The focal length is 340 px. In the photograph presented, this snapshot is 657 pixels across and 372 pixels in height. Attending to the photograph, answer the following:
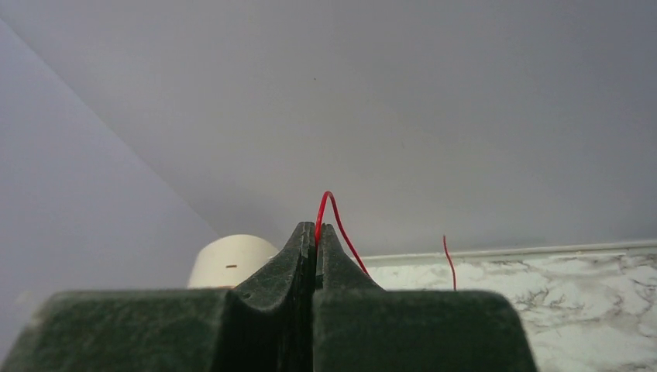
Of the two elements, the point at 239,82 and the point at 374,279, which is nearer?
the point at 239,82

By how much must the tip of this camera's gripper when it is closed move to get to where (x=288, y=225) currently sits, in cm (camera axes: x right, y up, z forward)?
(-10.6, -8.1, 74.7)

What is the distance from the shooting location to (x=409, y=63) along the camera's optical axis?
0.51 meters

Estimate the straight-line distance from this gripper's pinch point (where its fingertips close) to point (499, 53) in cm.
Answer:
44.6

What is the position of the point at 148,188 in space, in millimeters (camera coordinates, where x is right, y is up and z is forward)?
(-472, -1, 866)

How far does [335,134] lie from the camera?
0.64 m

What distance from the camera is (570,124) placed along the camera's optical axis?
1.663 feet

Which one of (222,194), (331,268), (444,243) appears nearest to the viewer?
(331,268)

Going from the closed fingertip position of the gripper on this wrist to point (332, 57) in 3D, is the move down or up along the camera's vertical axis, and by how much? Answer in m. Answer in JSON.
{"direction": "up", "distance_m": 0.226}

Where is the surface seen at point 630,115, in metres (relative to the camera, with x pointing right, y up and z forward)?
(0.430, 0.105, 0.476)

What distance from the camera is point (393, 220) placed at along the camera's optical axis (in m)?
0.77

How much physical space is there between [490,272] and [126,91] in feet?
2.82

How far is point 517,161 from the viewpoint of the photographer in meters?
0.58

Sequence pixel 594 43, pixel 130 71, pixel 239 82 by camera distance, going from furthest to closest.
pixel 130 71
pixel 239 82
pixel 594 43

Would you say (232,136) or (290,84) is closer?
(290,84)

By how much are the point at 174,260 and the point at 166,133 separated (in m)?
0.34

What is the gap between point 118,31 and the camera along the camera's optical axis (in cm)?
61.0

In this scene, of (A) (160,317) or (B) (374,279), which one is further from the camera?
(B) (374,279)

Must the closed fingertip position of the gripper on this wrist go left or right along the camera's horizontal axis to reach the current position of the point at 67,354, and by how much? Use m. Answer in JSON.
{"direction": "left", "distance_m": 0.018}

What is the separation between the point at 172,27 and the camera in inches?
22.58

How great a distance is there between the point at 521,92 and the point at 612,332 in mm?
408

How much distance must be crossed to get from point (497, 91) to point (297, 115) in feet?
1.11

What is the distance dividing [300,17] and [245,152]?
0.33 m

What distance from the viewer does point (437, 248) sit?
0.79m

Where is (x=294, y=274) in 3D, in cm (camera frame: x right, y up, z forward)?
(-0.9, -2.3, 8.8)

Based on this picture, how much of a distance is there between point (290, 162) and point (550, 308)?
1.854ft

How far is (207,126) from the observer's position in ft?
2.36
